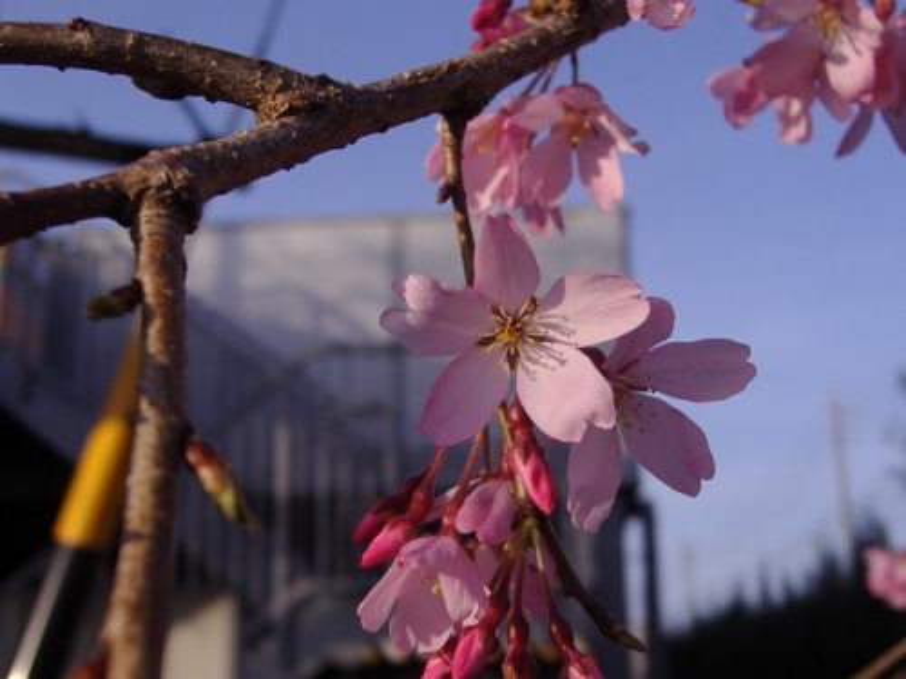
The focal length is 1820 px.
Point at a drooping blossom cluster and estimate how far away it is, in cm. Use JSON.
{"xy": [542, 158], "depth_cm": 30.5}
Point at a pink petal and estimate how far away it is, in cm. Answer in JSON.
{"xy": [696, 370], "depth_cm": 23.7}
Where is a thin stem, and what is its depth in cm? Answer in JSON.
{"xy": [457, 191], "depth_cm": 22.6}
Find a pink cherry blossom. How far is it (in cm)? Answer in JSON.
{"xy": [515, 339], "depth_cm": 23.5}
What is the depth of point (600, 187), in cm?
31.7
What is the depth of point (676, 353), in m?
0.237
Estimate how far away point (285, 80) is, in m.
0.198
